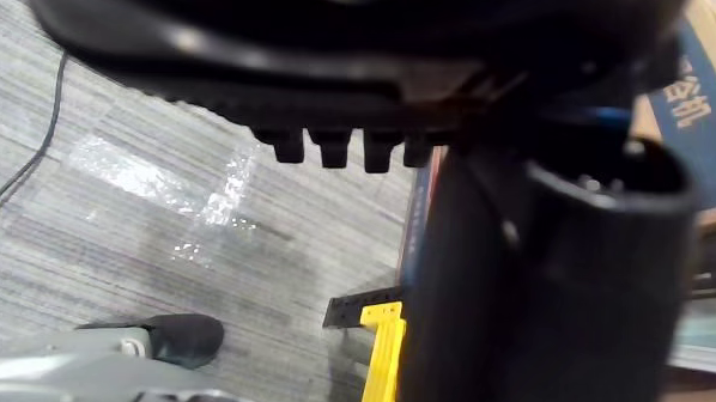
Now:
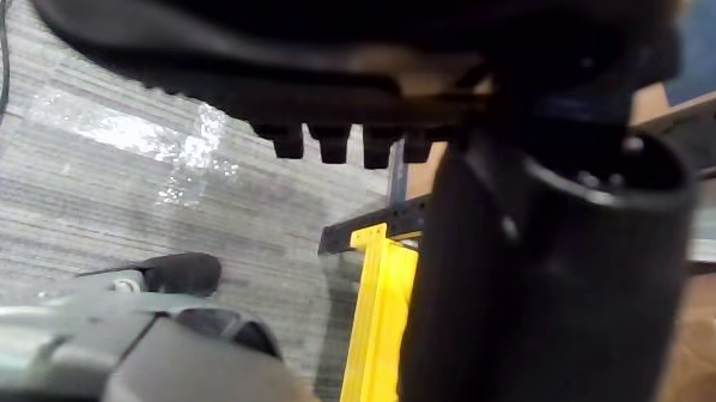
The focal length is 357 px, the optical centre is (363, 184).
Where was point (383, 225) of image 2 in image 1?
[398, 304]
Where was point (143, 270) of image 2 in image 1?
[148, 329]
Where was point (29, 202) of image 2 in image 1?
[48, 246]
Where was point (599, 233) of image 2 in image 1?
on the gripper
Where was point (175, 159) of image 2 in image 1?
[196, 214]
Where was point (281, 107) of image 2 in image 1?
on the gripper
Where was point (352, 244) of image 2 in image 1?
[362, 321]
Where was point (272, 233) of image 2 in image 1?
[280, 300]
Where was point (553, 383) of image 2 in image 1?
on the gripper
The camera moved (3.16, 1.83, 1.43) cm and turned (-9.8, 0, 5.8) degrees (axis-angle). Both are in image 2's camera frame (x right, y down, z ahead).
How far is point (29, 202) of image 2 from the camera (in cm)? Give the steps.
Same point in image 1: (48, 246)
Lens distortion: small
Corrected for the turn = (48, 246) rotated by (9.8, 0, -5.8) degrees = (60, 215)
Shift in x = 60 - 29 = 31 px
Pixels from centre = 60 - 363 = -303 px
Depth = (focal length * move right - pixels from centre * move ahead) / shift = (357 * 3.16 - (-303) * 1.43) / 31 = (1128.12 - (-433.29)) / 31 = 1561.41 / 31 = 50.4 cm
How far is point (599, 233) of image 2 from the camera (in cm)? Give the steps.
Same point in image 1: it moves with the camera, so can't triangulate
Depth ~ 4.3 cm
